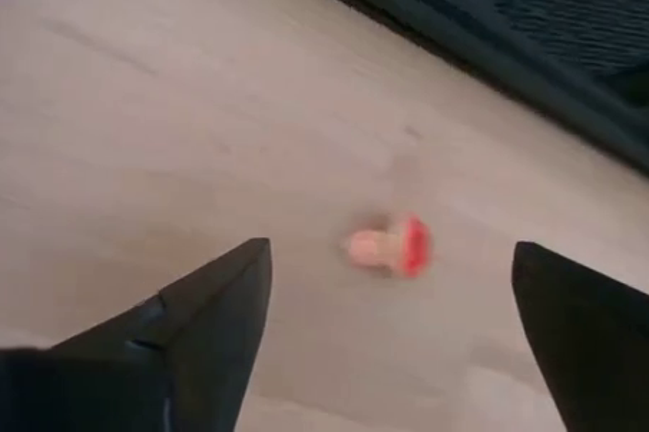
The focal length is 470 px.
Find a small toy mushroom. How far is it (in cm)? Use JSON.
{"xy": [390, 248], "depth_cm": 19.2}
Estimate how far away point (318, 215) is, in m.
0.191
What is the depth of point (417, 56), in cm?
21.7
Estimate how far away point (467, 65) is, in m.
0.227
